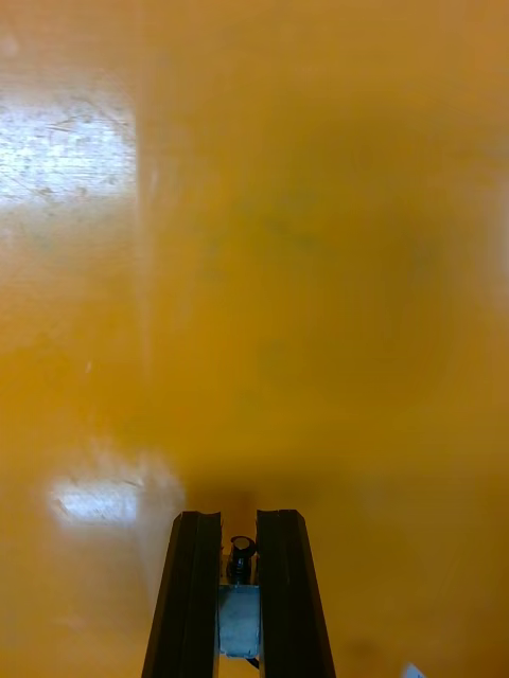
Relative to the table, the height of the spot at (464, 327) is 0.0 cm.
